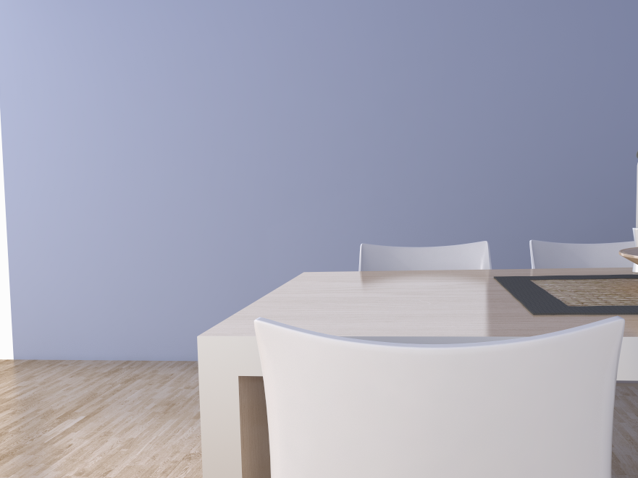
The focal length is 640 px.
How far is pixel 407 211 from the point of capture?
3.69 m

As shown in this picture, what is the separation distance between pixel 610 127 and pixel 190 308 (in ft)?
8.59

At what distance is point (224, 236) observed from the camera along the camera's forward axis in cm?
387

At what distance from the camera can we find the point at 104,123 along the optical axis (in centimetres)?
394

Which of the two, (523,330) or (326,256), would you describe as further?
(326,256)

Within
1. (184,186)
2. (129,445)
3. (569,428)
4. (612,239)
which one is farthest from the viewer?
(184,186)

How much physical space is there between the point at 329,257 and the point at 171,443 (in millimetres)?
1550

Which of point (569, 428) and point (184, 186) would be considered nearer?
point (569, 428)

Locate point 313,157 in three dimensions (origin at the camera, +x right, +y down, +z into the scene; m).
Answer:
(-0.03, -0.48, 3.76)

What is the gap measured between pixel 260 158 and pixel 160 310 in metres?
1.13

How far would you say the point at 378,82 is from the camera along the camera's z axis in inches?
145

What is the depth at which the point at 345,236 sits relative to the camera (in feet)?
12.3

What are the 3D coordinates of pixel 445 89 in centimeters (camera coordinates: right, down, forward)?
(71, -85, 362)

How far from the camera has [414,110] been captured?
12.0ft

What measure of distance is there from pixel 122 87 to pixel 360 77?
57.4 inches

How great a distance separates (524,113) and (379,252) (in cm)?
175

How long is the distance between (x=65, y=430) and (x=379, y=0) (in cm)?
276

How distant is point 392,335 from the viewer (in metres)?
1.03

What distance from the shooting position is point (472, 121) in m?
3.61

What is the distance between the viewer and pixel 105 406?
3072 mm

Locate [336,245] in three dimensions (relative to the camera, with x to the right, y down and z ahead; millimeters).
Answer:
(102, 38, 3766)

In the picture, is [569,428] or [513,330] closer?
[569,428]

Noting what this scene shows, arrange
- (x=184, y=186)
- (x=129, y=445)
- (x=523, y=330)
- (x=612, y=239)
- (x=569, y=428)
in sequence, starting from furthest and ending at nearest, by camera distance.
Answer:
(x=184, y=186) → (x=612, y=239) → (x=129, y=445) → (x=523, y=330) → (x=569, y=428)
